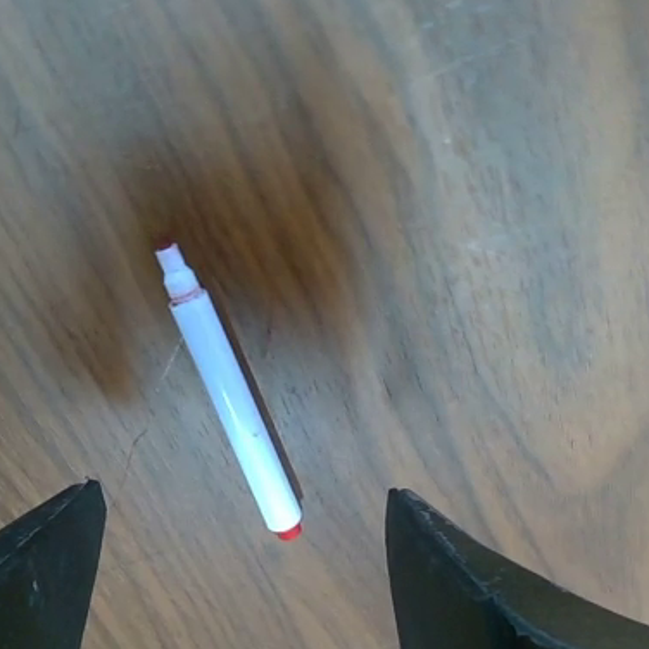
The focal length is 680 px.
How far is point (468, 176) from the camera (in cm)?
14.2
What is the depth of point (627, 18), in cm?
12.7
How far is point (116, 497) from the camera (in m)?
0.185
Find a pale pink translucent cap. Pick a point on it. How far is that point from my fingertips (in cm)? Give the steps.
Where the fingertips would meet: pixel (241, 503), depth: about 14.8 cm
Pale pink translucent cap: pixel (182, 282), depth: about 15.0 cm
Ahead = object depth - fingertip depth = 15.0 - 14.8 = 0.2 cm
Right of the fingertips: about -1.3 cm
Down from the fingertips: about -4.9 cm
Distance = sqrt(ahead^2 + right^2 + down^2) = sqrt(0.2^2 + (-1.3)^2 + (-4.9)^2) = 5.1 cm
